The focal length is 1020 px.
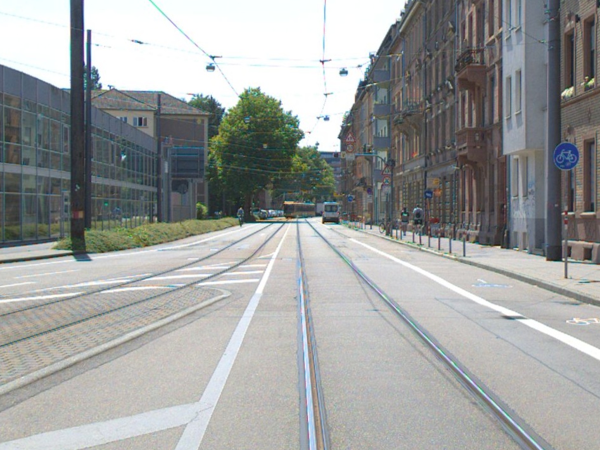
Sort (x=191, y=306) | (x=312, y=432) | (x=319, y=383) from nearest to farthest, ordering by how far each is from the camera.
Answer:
(x=312, y=432) < (x=319, y=383) < (x=191, y=306)

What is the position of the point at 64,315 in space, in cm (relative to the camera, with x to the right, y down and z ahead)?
(-337, 124, 1508)

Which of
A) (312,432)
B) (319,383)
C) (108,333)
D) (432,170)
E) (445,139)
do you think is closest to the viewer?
(312,432)

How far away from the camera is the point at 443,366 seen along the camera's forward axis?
1001 cm

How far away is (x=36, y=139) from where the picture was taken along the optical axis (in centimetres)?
4762

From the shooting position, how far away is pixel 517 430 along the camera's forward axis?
714 cm

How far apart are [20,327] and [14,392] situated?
203 inches

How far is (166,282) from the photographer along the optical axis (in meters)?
21.8

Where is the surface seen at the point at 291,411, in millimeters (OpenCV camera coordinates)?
(-62, 1357, 7877)

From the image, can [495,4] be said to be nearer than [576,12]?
No

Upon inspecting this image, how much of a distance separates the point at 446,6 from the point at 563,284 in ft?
124

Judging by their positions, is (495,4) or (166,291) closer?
(166,291)

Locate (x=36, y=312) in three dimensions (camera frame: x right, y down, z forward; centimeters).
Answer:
(-387, 124, 1553)

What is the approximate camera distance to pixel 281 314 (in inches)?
597

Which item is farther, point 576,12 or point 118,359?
point 576,12

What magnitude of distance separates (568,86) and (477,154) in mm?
13362

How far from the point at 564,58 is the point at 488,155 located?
13.1 m

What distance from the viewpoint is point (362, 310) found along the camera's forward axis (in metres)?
15.6

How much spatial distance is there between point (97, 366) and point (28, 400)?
1.87m

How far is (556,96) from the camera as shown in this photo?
2930cm

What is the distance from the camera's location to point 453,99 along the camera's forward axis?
53486mm

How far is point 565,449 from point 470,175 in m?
43.2

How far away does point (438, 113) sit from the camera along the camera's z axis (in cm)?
5910
